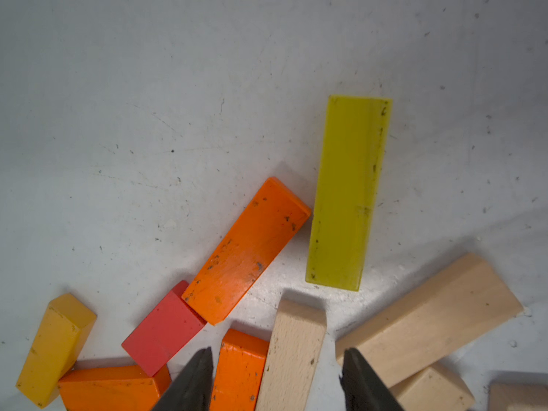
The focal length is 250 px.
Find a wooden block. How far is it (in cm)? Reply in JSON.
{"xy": [294, 364], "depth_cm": 14.4}
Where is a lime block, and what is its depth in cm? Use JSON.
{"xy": [349, 191], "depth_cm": 12.1}
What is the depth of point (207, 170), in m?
0.15
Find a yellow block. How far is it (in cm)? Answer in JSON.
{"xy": [56, 344], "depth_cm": 17.7}
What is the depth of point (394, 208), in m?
0.13
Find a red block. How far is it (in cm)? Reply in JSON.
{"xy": [163, 329], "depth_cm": 15.7}
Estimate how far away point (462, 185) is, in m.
0.12
